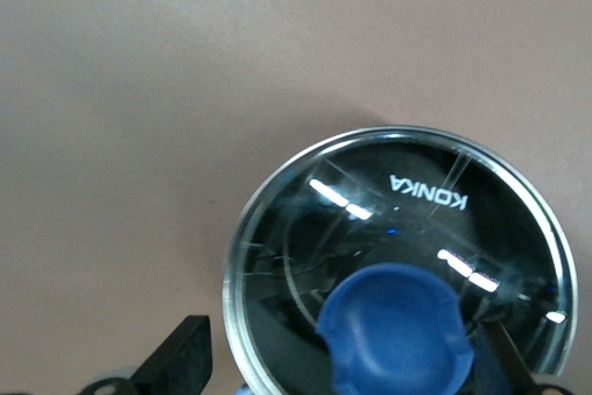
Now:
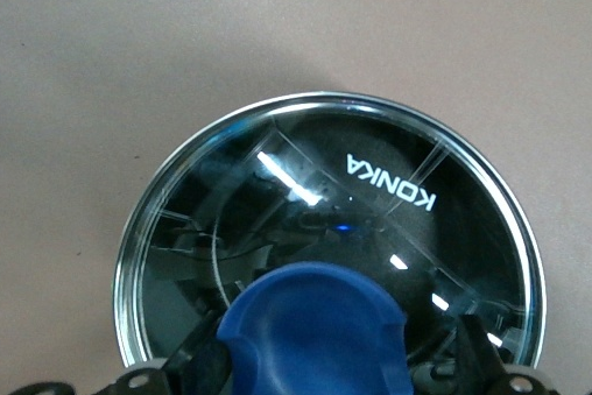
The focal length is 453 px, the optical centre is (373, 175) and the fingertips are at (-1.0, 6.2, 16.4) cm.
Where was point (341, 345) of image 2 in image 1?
[412, 324]
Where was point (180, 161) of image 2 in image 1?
[257, 202]
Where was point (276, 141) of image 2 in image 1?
[332, 173]
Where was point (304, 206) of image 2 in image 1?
[362, 222]
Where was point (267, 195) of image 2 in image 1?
[331, 217]
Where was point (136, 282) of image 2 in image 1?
[239, 304]
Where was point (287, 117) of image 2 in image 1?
[336, 153]
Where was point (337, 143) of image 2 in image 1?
[380, 166]
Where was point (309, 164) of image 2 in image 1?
[361, 188]
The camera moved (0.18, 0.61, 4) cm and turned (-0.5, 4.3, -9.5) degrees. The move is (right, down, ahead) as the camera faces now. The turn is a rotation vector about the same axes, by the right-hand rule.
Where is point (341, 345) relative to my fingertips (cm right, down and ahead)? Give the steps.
In image 1: (412, 324)
Lens distortion: small
Corrected for the turn = (412, 324) rotated by (0.5, -4.3, 9.5) degrees = (353, 321)
Disparity in y = 321 - 345 = -24 px
Pixels from centre = 321 - 175 = 146 px
Depth = (focal length × move down - pixels from centre × move ahead) / disparity = (453 × 0.61 - 146 × 4) / (-24) = (276.33 - 584) / (-24) = -307.67 / (-24) = 12.8 cm
Right of the camera = (x - centre x) × depth / focal length = (341 - 373) × 12.8 / 453 = -0.9 cm
Down from the camera = (y - centre y) × depth / focal length = (345 - 175) × 12.8 / 453 = 4.8 cm
From the fingertips = (right, down, depth) - fingertips = (-0.9, 4.8, 12.8) - (-1.0, 6.2, 16.4) = (0.1, -1.4, -3.6) cm
Between the fingers? maybe
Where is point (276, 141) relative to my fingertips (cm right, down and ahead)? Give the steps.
In image 1: (332, 173)
Lens distortion: small
Corrected for the turn = (332, 173) rotated by (0.5, -4.3, 9.5) degrees = (299, 159)
Disparity in x = 299 - 276 = 23 px
Pixels from centre = 299 - 373 = -74 px
Depth = (focal length × move right - pixels from centre × move ahead) / disparity = (453 × 0.18 - (-74) × 4) / 23 = (81.54 - (-296)) / 23 = 377.54 / 23 = 16.4 cm
Right of the camera = (x - centre x) × depth / focal length = (276 - 373) × 16.4 / 453 = -3.5 cm
Down from the camera = (y - centre y) × depth / focal length = (141 - 175) × 16.4 / 453 = -1.2 cm
From the fingertips = (right, down, depth) - fingertips = (-3.5, -1.2, 16.4) - (-1.0, 6.2, 16.4) = (-2.5, -7.4, 0.0) cm
Between the fingers? no
